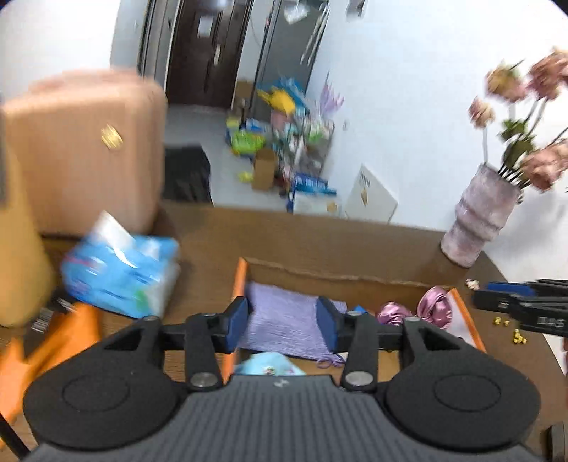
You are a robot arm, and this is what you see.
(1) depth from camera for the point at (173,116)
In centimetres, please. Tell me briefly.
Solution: Along the camera's viewing axis, the point at (173,116) is 349 centimetres out.
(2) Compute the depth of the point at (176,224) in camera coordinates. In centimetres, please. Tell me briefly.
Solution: Measured from the camera, the point at (176,224) is 44 centimetres away.
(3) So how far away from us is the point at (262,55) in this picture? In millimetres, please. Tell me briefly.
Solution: The z-distance from the camera to the point at (262,55) is 2275 millimetres.
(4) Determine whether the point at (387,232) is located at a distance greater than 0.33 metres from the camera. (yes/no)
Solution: yes
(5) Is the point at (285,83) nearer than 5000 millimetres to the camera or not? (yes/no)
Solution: yes
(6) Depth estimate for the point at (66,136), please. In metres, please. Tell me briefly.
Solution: The camera sees the point at (66,136) at a depth of 0.24 metres.
